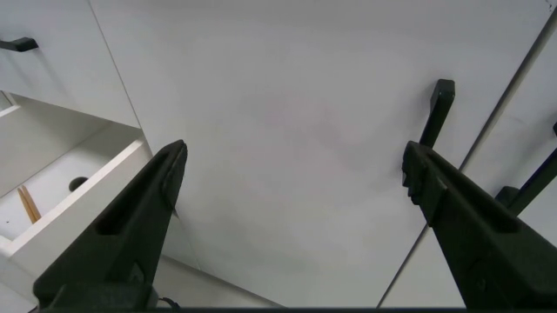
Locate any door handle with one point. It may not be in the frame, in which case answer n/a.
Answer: 439,109
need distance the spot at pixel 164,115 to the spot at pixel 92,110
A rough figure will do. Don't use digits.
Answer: Eighteen centimetres
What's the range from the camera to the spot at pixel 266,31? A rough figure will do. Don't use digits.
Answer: Twenty-four centimetres
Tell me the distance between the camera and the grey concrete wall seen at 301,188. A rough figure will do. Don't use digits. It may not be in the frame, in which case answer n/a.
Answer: n/a
